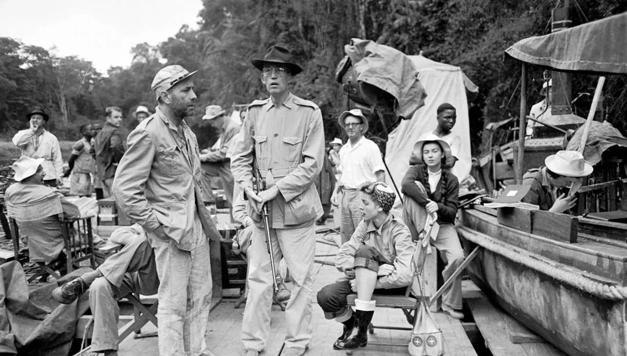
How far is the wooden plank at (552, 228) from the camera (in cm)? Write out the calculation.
Endpoints: (532, 222), (578, 230)
Actual size ≈ 34.0 cm
Size in pixels = √((578 - 532)² + (230 - 222)²) = 47 px
Focal length ≈ 560 px
Distance = focal length × actual size / size in pixels = 560 × 34.0 / 47 = 405.1 cm
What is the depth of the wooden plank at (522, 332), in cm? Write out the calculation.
Endpoints: (505, 317), (543, 342)
Actual size ≈ 37.2 cm
Size in pixels = √((543 - 505)² + (342 - 317)²) = 45 px
Distance = focal length × actual size / size in pixels = 560 × 37.2 / 45 = 462.9 cm
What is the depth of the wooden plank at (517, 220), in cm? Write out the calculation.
Endpoints: (497, 213), (532, 222)
Actual size ≈ 30.5 cm
Size in pixels = √((532 - 497)² + (222 - 213)²) = 36 px
Distance = focal length × actual size / size in pixels = 560 × 30.5 / 36 = 474.4 cm
